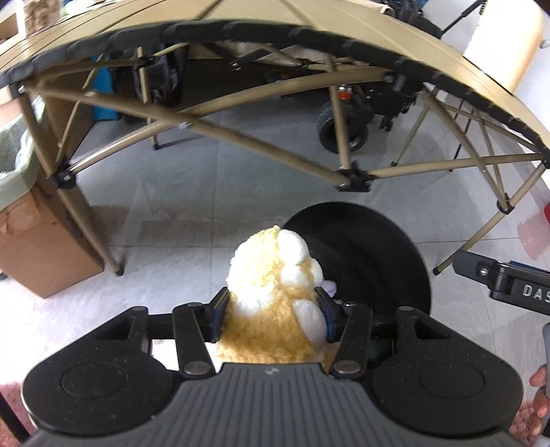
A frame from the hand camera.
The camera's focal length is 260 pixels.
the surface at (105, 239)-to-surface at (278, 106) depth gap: 40.8cm
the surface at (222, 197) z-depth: 66.8cm
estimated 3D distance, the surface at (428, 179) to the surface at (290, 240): 96.1cm
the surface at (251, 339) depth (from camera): 10.4cm
